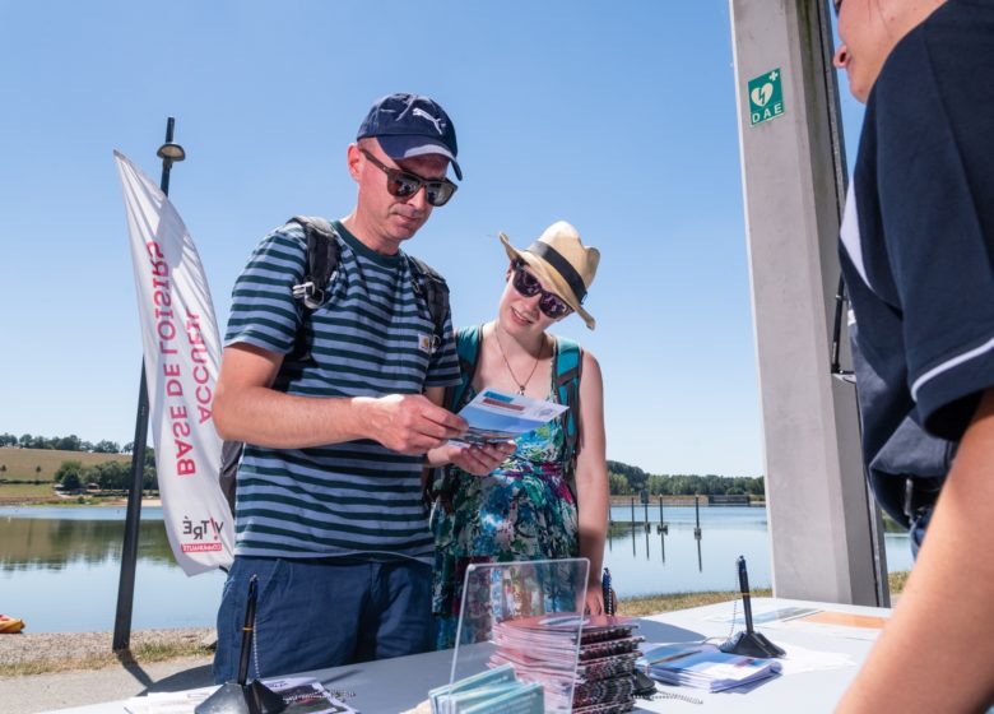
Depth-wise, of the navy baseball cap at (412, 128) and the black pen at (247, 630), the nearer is the black pen.
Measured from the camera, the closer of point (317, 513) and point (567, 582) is point (567, 582).
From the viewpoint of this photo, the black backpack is 1.36 m away.
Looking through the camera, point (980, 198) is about 0.63 m away.
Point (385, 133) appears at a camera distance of 1.49 m.
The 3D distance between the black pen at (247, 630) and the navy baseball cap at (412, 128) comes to 0.87 m.
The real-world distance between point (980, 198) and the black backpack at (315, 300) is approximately 0.97 m.
